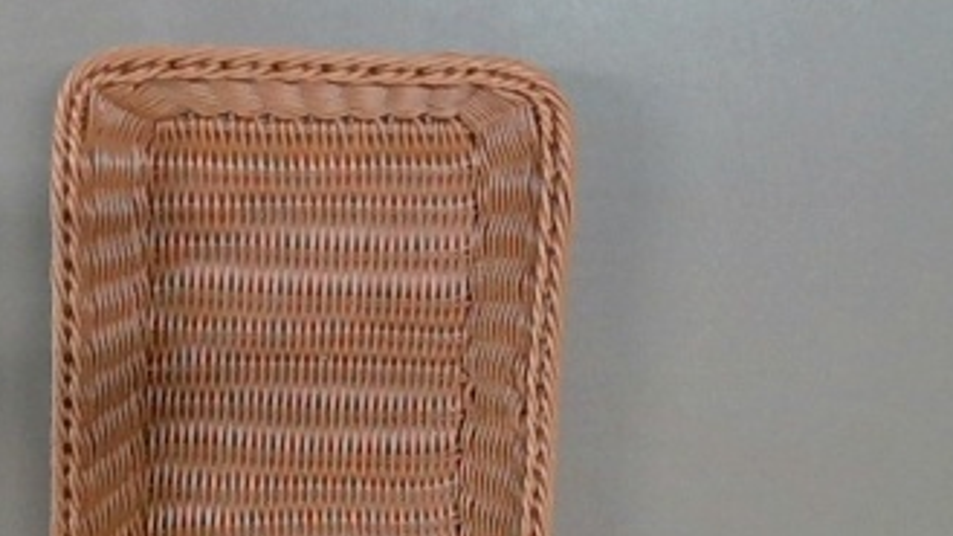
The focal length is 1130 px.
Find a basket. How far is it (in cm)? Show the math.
Position in the image: (308, 244)
Edges: (57, 387), (555, 397)
Span in pixels = sqrt((555 - 57)^2 + (397 - 387)^2) = 498 px
True span: about 23.8 cm
Depth = focal length * true span / span in pixels = 1130 * 23.8 / 498 = 54.0 cm
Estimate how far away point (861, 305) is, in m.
0.591
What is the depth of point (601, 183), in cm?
58.4
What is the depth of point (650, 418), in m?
0.599
